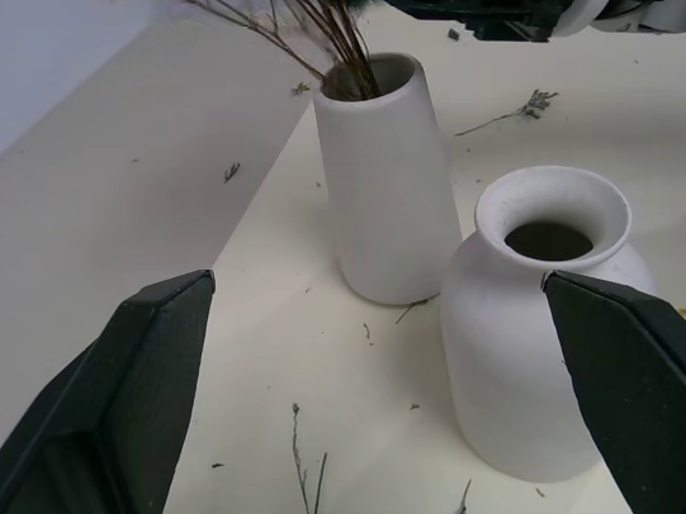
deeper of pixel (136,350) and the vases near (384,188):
the vases near (384,188)
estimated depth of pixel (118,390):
61 millimetres
